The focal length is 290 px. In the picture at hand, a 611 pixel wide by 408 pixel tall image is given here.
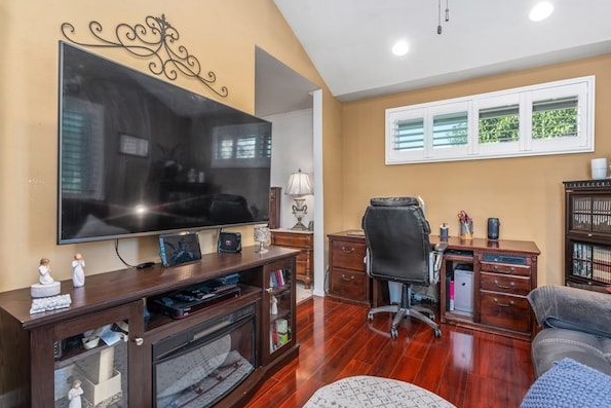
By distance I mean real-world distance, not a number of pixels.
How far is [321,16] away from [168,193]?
2314 millimetres

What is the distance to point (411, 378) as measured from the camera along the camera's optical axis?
1873 mm

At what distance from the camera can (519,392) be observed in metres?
1.72

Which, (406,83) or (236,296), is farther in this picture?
(406,83)

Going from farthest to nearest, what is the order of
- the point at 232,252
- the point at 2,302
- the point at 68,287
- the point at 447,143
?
the point at 447,143
the point at 232,252
the point at 68,287
the point at 2,302

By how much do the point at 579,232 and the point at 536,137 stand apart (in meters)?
0.97

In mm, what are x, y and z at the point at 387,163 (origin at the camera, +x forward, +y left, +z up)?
(3631, -1031, 499)

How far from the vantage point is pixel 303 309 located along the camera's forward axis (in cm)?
309

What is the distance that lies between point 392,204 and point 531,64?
2028mm

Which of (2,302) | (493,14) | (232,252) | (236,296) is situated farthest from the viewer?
(493,14)

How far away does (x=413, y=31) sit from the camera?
2.79 m

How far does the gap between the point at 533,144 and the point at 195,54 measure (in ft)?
10.2

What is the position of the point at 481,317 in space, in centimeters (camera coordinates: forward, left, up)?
(256, -156, -101)

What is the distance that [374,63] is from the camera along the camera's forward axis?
3.19 meters

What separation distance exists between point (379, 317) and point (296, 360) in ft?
3.75

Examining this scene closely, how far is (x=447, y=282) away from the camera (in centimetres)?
277

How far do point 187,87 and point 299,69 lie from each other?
5.03ft

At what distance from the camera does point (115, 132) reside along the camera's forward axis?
1.37m

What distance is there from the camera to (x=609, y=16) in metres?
2.27

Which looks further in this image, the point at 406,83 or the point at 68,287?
the point at 406,83

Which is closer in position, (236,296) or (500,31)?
(236,296)

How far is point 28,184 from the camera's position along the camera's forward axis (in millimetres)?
1265

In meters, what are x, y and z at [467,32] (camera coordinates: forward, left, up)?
(2.67, -1.49, 1.58)
